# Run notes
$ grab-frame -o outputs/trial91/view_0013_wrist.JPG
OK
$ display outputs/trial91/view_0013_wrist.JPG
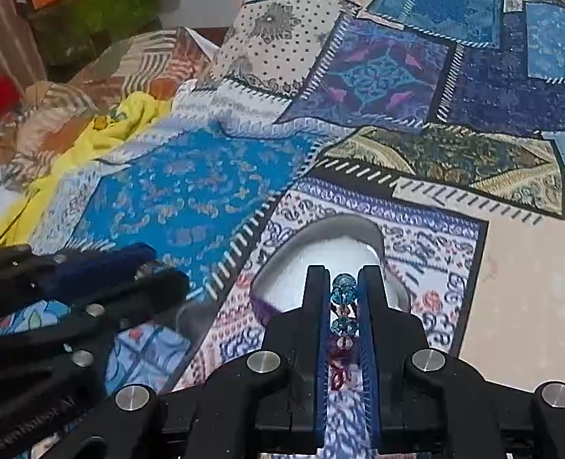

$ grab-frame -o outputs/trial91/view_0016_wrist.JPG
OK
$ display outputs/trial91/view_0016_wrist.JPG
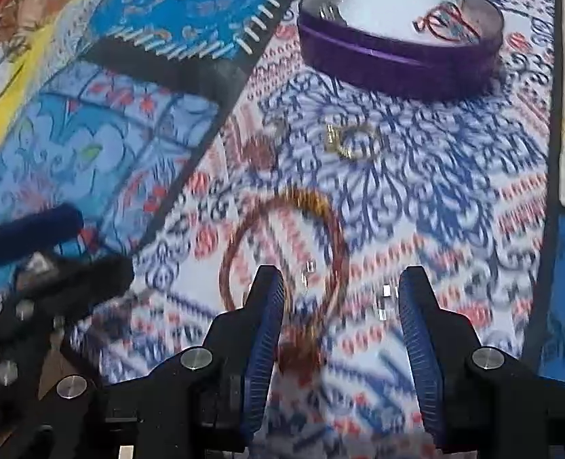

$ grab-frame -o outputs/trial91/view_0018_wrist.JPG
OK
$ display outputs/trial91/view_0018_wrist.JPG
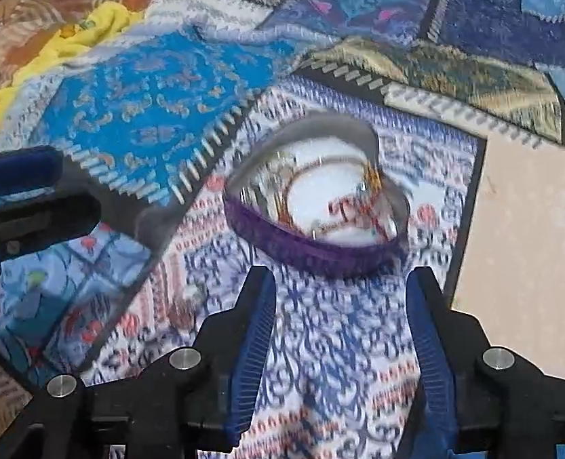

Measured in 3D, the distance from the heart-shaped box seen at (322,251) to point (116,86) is 0.249 metres.
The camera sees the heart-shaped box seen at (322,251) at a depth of 0.208 metres.
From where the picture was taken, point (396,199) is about 0.218 metres away.
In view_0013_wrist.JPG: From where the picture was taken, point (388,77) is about 0.562 metres away.
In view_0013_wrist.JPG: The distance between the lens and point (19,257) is 0.174 metres.
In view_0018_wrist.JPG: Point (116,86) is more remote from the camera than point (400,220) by 0.124 metres.
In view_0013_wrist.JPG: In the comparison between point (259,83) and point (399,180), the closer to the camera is point (399,180).
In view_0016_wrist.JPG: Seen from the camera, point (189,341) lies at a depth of 0.150 metres.
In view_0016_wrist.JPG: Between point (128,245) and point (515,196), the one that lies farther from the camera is point (128,245).
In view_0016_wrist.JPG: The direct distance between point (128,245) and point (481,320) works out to 0.156 metres.
